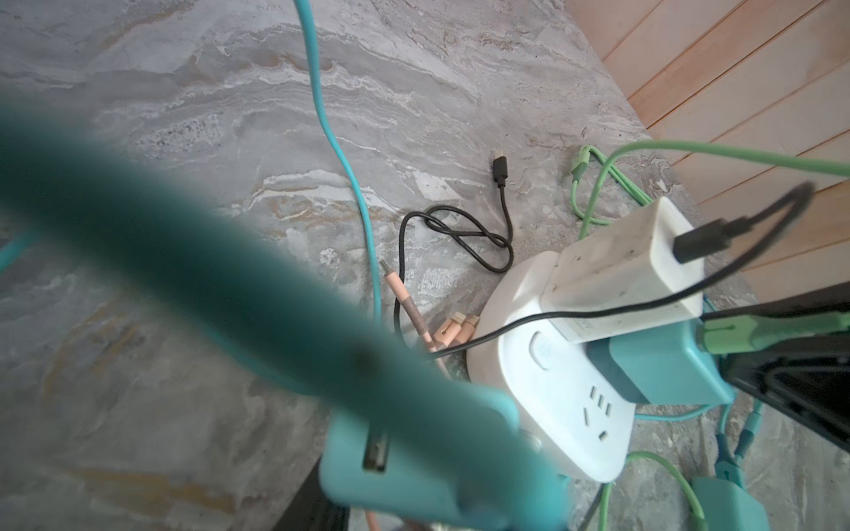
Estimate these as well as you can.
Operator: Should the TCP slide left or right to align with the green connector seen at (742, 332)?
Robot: Right, judging by the image.
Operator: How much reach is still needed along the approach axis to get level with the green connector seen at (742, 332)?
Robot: The green connector seen at (742, 332) is 3.6 cm ahead.
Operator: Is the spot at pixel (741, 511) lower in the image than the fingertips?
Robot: Yes.
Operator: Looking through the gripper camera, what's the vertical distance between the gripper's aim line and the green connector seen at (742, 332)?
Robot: Jog 1.2 cm up.
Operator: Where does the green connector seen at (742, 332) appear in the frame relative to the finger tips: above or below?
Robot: In the frame, the green connector seen at (742, 332) is above the finger tips.
